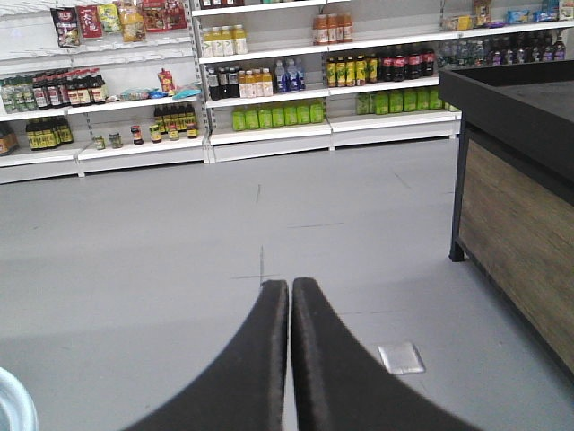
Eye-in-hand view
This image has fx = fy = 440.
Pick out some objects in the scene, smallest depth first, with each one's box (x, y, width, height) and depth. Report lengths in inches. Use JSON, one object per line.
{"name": "black and wooden counter", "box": [440, 61, 134, 311], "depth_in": 52.2}
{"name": "white store shelf", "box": [198, 46, 129, 19], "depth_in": 122.7}
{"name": "orange bottle", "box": [343, 13, 10, 29], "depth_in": 126.6}
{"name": "white store shelf", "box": [329, 75, 110, 20], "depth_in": 127.0}
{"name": "red snack bag", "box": [76, 5, 26, 34], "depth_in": 127.3}
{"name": "small jar", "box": [109, 133, 14, 15], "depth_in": 128.4}
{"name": "white store shelf", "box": [205, 84, 124, 25], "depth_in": 128.6}
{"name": "small jar", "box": [92, 136, 14, 14], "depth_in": 130.3}
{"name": "white store shelf", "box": [210, 122, 122, 23], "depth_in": 131.7}
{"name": "green bottle", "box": [272, 104, 13, 24], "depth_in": 132.7}
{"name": "green bottle", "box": [258, 105, 15, 23], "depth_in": 132.7}
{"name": "green bottle", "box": [245, 106, 14, 24], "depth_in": 132.8}
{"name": "green bottle", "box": [232, 108, 15, 23], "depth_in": 132.8}
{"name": "green bottle", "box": [309, 100, 16, 23], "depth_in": 133.8}
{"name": "green bottle", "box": [417, 87, 13, 23], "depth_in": 134.0}
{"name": "green bottle", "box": [404, 88, 13, 24], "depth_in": 134.1}
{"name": "green bottle", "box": [283, 103, 15, 23], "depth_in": 134.1}
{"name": "green bottle", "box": [374, 92, 15, 23], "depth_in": 134.2}
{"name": "green bottle", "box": [389, 90, 15, 23], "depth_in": 134.7}

